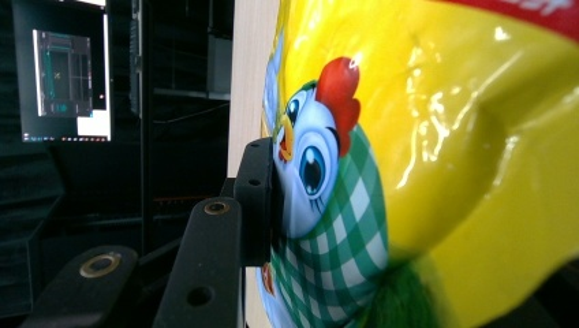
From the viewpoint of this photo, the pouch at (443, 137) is 4.7 centimeters away.
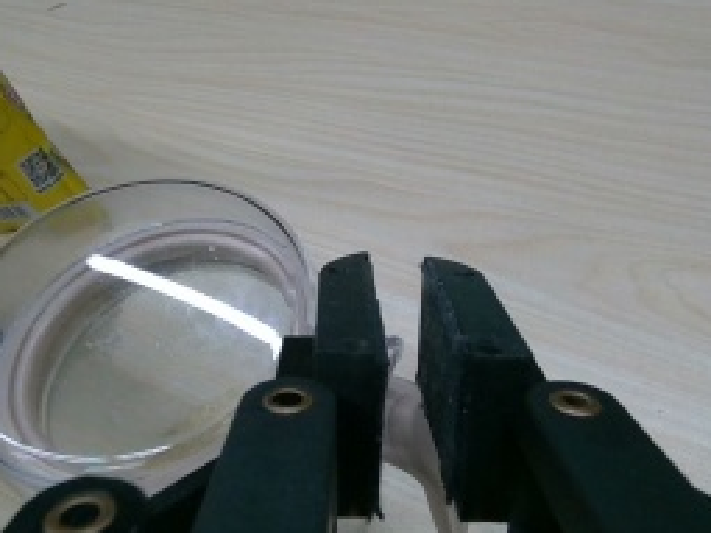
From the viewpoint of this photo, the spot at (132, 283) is 14.0 centimeters away.
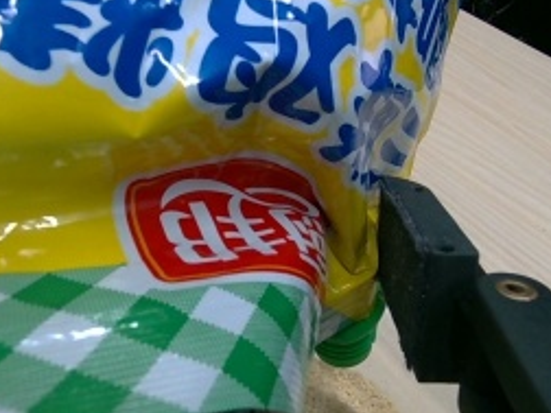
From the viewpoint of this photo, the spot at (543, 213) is 31.0 centimeters away.
